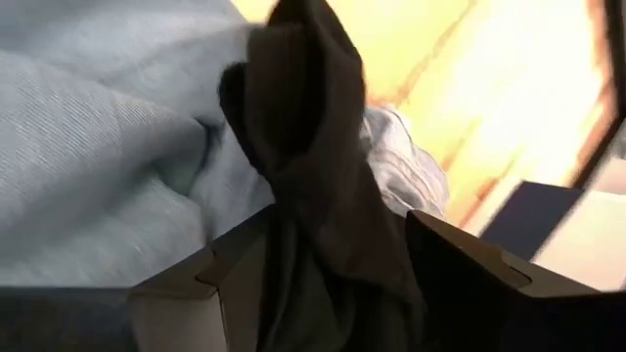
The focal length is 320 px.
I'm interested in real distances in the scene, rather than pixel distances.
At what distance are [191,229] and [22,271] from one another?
51 mm

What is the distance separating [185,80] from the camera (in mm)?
130

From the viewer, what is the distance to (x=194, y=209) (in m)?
0.131

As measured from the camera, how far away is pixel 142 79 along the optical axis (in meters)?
0.123

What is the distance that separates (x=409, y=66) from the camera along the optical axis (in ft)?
0.922

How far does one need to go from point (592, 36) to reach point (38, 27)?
615 millimetres

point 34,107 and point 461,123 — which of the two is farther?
point 461,123

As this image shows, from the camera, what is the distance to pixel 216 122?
0.447ft

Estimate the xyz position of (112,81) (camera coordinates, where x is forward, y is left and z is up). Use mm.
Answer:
(117, 74, 36)

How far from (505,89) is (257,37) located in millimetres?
362

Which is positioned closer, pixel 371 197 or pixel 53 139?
pixel 53 139

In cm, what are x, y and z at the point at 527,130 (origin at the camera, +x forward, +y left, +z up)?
(41.9, -28.8, 6.2)

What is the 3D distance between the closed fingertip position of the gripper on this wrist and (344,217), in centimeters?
1.6

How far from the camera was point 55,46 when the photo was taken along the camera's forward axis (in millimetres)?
114

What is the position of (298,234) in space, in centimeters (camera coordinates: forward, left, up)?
(11.6, 0.5, -2.1)

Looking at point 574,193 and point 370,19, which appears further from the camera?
point 574,193

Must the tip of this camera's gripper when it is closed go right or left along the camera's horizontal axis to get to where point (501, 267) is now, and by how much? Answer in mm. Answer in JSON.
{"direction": "right", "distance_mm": 30}

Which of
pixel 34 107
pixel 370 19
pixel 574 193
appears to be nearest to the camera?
pixel 34 107

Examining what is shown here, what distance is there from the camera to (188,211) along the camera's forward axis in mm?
128

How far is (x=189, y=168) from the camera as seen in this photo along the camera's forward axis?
136 mm

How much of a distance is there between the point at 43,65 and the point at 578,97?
618 mm

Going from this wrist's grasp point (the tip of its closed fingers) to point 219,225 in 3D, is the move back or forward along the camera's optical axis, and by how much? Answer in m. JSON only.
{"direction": "forward", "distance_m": 0.027}

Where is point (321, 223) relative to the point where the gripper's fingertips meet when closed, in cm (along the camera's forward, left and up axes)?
(0.8, 0.7, 0.2)

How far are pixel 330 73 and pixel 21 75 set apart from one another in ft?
0.298

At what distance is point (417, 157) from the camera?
0.249 meters

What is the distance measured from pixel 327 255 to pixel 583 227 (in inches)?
12.55

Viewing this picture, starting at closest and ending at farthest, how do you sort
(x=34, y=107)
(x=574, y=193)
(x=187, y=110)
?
(x=34, y=107), (x=187, y=110), (x=574, y=193)
